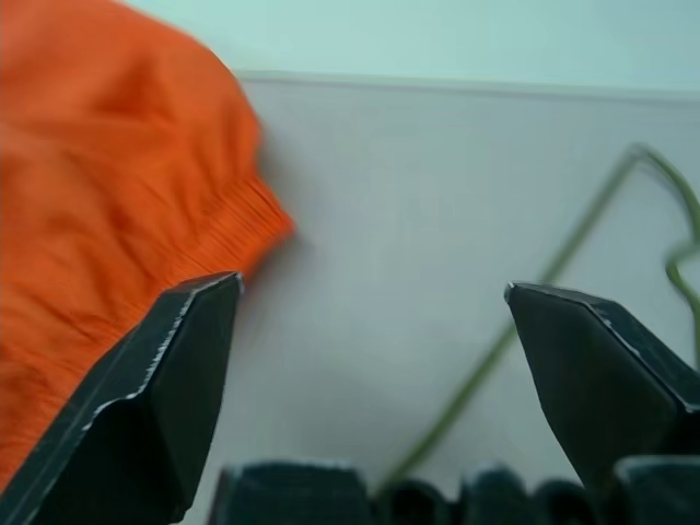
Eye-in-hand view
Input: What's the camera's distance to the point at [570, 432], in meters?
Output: Roughly 0.078 m from the viewpoint.
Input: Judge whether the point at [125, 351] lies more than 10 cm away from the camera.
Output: No
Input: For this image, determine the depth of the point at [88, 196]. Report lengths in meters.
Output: Depth: 0.156 m.
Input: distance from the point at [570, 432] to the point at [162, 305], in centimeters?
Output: Best guess: 7.6 cm.
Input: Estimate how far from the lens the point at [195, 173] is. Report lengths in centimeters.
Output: Its depth is about 16.3 cm.
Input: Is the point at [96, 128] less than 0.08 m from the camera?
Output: No
